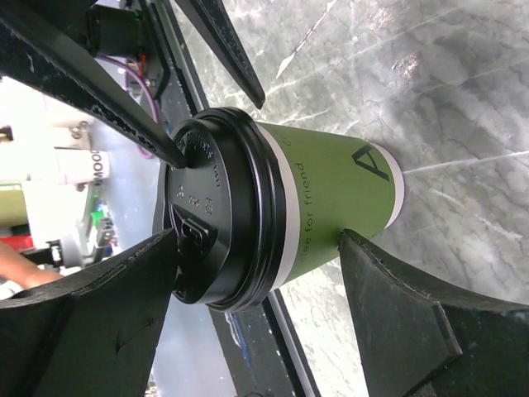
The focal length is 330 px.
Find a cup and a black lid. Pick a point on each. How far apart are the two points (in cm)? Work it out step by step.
Cup: at (265, 198), depth ≈ 11.4 cm
Black lid: at (225, 202), depth ≈ 11.5 cm
Gap in the image plane ≈ 1.4 cm
Depth gap = 11.5 − 11.4 = 0.1 cm
Straight-line distance = √(gap in the image plane² + depth gap²) = √(1.4² + 0.1²) = 1.4 cm
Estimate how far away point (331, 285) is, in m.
0.247
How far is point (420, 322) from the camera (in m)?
0.070
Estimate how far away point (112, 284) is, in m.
0.088
